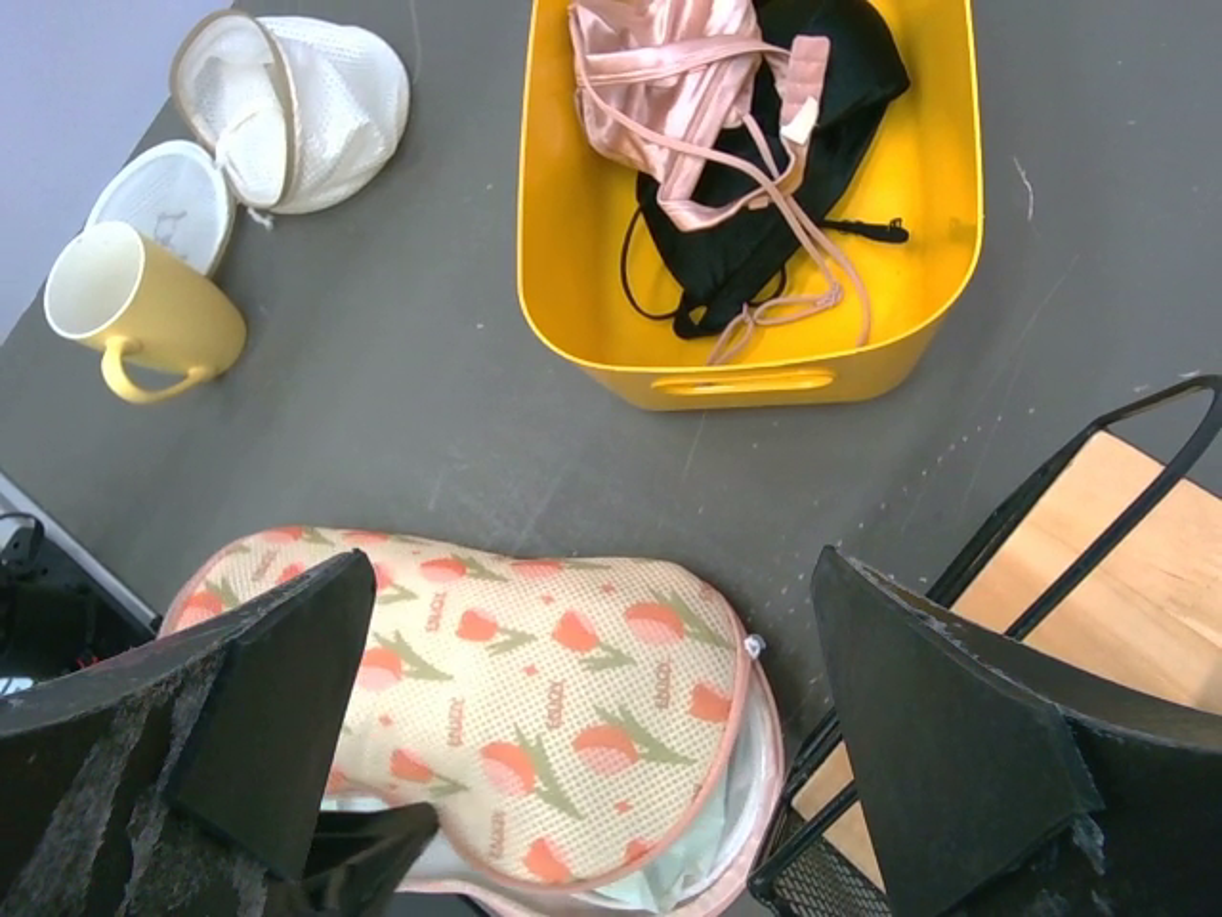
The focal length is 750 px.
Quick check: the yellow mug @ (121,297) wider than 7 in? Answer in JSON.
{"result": false}
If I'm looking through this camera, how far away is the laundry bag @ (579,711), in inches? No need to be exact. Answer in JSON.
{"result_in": 15}
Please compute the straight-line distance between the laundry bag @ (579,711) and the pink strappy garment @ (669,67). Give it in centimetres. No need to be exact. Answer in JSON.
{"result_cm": 34}
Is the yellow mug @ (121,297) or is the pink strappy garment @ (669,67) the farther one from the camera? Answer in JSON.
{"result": "yellow mug"}
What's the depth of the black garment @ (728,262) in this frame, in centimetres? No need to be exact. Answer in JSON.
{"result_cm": 43}
